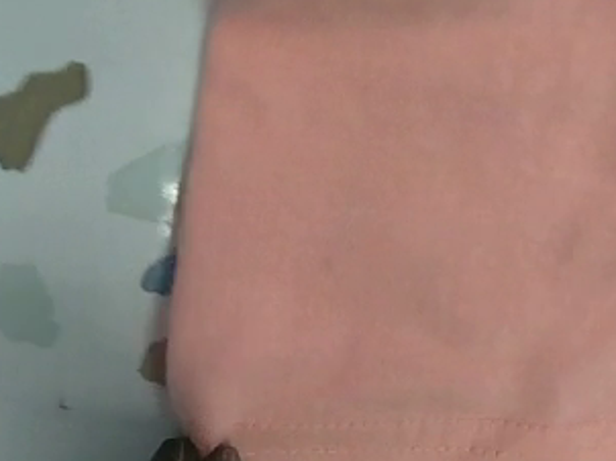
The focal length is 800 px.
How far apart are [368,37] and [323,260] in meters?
0.04

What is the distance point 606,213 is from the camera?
154 mm

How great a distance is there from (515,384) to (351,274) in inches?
1.77

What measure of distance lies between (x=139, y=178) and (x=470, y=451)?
0.09m

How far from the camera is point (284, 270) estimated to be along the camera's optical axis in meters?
0.14

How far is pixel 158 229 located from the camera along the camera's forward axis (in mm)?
131

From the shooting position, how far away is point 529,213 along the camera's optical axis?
0.15m

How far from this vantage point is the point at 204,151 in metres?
0.13

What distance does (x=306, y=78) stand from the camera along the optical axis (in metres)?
0.13

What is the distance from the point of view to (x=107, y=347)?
135 mm

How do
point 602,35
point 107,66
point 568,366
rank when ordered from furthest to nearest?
point 568,366
point 602,35
point 107,66

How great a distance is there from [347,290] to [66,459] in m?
0.06

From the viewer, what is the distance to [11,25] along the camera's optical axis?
0.373ft

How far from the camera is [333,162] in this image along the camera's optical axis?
0.446 feet

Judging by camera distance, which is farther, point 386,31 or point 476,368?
point 476,368

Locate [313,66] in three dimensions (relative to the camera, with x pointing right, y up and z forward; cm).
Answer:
(0.1, 2.6, 13.0)

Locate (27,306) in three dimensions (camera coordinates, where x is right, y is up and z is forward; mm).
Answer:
(-46, -12, 128)

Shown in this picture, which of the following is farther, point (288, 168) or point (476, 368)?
point (476, 368)

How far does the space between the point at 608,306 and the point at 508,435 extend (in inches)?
1.30

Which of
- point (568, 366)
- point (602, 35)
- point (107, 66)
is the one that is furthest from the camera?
point (568, 366)

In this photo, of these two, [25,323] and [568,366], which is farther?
[568,366]

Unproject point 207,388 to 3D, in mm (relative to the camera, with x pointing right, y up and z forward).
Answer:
(-18, -29, 141)

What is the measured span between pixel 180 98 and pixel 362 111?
0.03 metres
